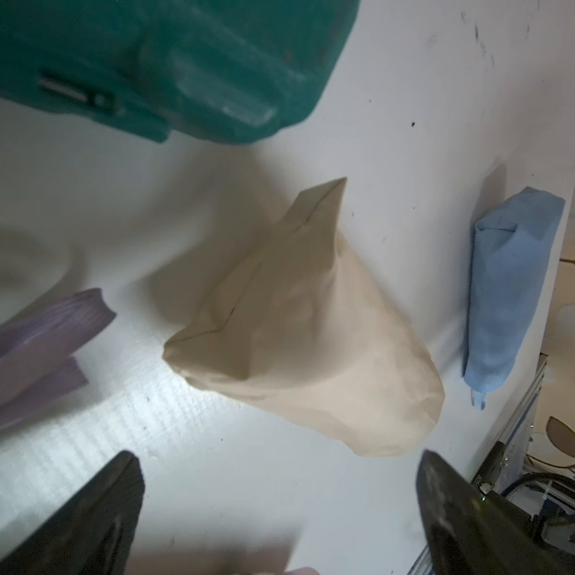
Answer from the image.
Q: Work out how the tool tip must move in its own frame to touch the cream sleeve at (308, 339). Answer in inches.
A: right 0.3 inches, up 1.2 inches and forward 0.7 inches
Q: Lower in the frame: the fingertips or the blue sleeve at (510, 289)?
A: the fingertips
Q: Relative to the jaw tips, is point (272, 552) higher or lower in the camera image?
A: lower
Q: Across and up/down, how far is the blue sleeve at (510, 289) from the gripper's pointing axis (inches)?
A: right 7.1 inches and down 1.0 inches
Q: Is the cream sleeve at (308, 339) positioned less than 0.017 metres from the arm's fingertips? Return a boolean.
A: false
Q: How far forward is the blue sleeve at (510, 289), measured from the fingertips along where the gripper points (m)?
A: 0.160 metres
